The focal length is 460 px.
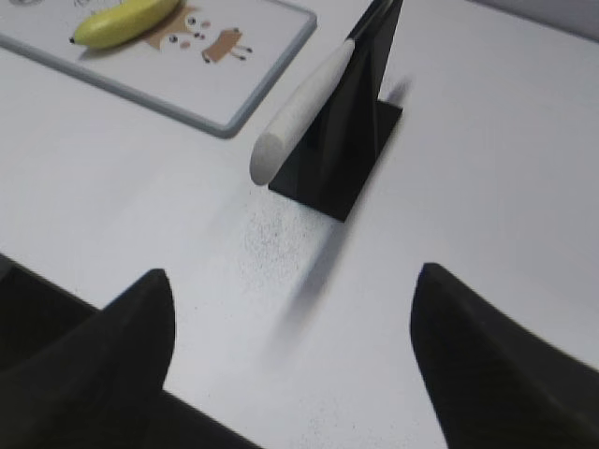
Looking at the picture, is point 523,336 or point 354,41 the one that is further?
point 354,41

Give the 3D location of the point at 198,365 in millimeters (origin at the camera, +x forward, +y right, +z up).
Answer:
(331, -73, -114)

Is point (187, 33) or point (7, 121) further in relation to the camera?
point (187, 33)

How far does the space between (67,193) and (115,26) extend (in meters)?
0.194

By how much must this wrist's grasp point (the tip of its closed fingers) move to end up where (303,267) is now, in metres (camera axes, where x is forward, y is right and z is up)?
(0.258, 0.003, -0.024)

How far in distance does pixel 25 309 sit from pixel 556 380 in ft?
1.359

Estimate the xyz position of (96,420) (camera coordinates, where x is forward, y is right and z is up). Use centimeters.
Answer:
(7.6, -3.4, -3.5)

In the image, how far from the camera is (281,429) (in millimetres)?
310

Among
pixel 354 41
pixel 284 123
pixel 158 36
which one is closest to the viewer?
pixel 284 123

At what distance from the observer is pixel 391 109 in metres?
0.480

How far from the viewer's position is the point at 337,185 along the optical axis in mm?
421

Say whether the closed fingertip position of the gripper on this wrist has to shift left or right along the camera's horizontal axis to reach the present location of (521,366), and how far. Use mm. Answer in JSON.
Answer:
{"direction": "right", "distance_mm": 37}

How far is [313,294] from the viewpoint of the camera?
0.366 metres

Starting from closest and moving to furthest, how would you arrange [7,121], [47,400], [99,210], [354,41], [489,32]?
[47,400]
[354,41]
[99,210]
[7,121]
[489,32]

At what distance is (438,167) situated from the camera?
1.457ft

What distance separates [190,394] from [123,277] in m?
0.108

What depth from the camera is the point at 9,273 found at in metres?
0.382

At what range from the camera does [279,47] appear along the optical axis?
1.712 ft

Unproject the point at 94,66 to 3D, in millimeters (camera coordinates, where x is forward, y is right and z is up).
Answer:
(489, -218, 148)

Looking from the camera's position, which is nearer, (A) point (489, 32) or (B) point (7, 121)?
(B) point (7, 121)

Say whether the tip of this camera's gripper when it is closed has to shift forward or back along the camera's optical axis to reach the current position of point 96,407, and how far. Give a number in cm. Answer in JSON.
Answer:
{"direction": "back", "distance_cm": 4.5}

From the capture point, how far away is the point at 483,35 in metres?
0.563

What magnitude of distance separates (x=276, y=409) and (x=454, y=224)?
0.217m

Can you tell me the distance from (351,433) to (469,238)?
19.1 centimetres

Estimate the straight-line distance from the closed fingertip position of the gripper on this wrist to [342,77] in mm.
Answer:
237

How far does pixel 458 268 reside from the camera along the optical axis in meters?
0.385

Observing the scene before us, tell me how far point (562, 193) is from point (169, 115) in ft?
1.262
